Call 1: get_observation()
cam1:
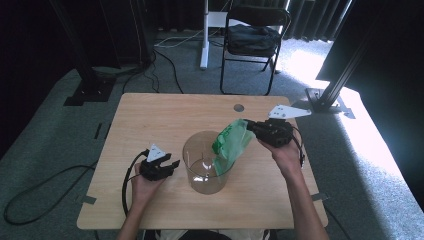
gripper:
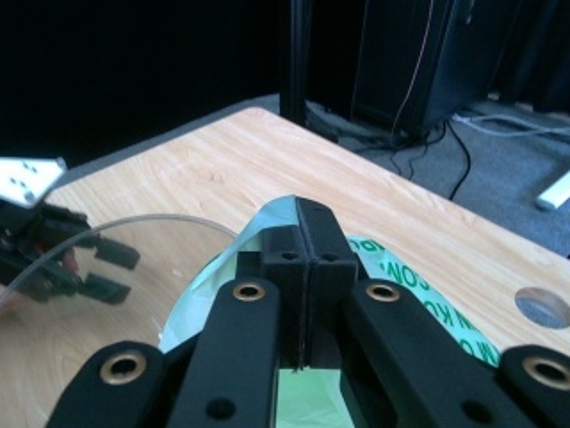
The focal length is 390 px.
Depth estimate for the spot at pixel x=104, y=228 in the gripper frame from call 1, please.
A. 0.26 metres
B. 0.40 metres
A.
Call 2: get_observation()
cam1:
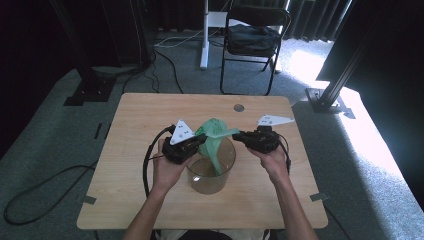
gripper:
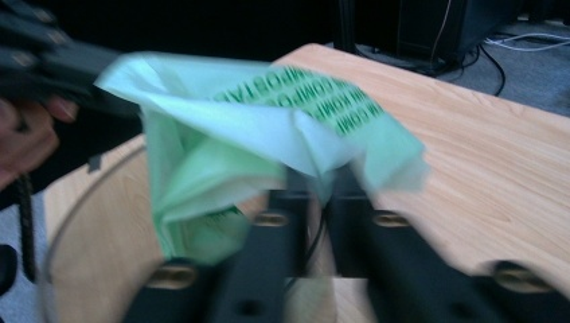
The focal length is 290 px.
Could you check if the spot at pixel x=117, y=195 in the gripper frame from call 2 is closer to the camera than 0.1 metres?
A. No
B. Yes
A.
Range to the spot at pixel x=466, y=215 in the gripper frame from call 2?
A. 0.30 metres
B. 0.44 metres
A.
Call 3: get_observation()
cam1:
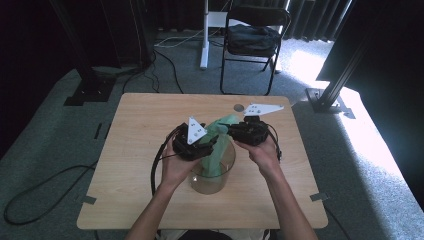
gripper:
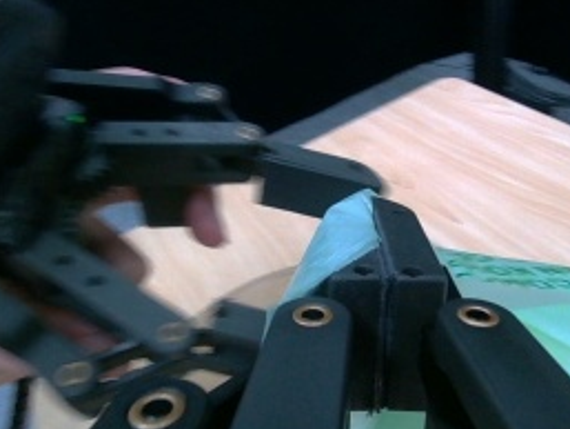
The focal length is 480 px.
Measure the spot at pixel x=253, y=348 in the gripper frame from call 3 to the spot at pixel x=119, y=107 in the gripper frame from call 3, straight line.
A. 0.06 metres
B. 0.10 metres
B.
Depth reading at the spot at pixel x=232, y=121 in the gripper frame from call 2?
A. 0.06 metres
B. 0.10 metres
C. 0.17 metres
B.
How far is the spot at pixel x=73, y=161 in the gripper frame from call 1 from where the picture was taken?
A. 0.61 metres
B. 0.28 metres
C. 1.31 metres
C.
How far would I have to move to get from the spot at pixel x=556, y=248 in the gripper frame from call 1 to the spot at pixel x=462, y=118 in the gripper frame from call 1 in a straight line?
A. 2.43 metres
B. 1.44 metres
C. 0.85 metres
C.
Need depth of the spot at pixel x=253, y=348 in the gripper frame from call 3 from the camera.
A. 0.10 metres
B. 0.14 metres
A.
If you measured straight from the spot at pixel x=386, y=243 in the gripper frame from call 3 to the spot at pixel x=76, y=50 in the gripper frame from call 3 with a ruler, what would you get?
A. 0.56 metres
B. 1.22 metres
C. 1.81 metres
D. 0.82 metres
B.
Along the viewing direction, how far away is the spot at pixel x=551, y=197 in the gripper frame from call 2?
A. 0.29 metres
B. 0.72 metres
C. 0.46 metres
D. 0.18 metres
A.
